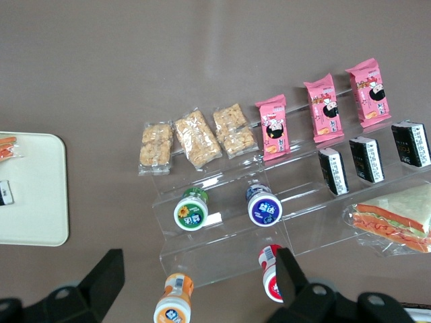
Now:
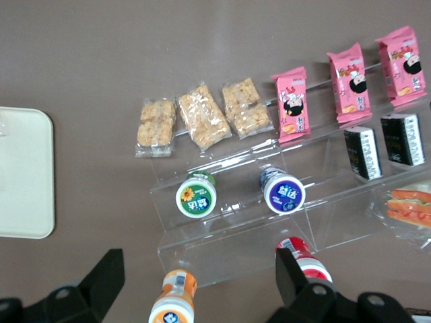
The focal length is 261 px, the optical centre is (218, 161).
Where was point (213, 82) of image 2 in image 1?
[205, 106]
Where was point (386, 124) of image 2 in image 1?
[353, 146]
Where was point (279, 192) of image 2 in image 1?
[259, 208]
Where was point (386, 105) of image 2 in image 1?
[357, 125]
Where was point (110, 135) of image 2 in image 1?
[116, 155]
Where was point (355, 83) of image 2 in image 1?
[328, 108]
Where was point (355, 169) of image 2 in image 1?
[327, 185]
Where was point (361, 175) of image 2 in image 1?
[332, 191]
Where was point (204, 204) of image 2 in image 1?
[197, 219]
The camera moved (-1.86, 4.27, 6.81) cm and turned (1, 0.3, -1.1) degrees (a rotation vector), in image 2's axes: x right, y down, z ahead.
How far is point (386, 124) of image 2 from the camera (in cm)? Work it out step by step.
In image 1: (353, 146)
Lens distortion: small
Without the rotation = (353, 146) rotated by (-1, -0.3, 1.1) degrees = (351, 153)
Shift in x = 351 − 386 = -35 px
Pixels from centre = 351 − 218 = 133 px
Depth = (focal length × move right − pixels from centre × move ahead) / shift = (261 × (-1.86) − 133 × 6.81) / (-35) = (-485.46 − 905.73) / (-35) = -1391.19 / (-35) = 39.7 cm
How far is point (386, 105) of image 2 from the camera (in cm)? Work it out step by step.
In image 1: (357, 125)
Lens distortion: small
Without the rotation = (357, 125) rotated by (-1, -0.3, 1.1) degrees = (356, 132)
Shift in x = 356 − 386 = -30 px
Pixels from centre = 356 − 218 = 138 px
Depth = (focal length × move right − pixels from centre × move ahead) / shift = (261 × (-1.86) − 138 × 6.81) / (-30) = (-485.46 − 939.78) / (-30) = -1425.24 / (-30) = 47.5 cm
